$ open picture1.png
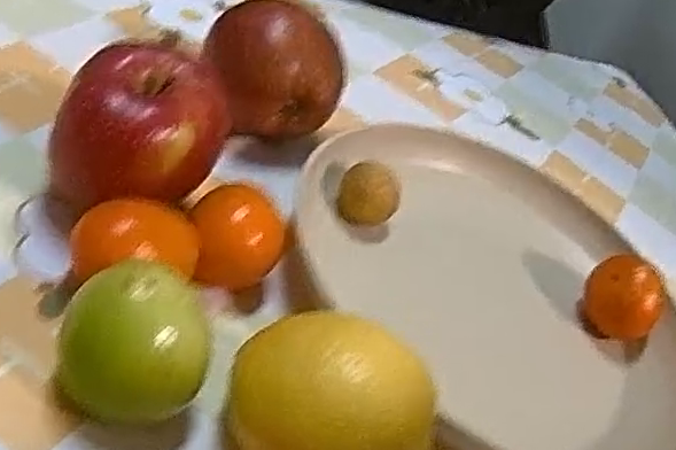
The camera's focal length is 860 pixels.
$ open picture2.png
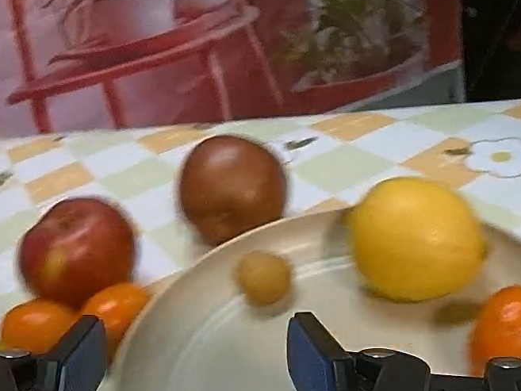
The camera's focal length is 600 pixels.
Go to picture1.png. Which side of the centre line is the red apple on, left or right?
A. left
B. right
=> A.
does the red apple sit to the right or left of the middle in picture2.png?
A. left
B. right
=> A.
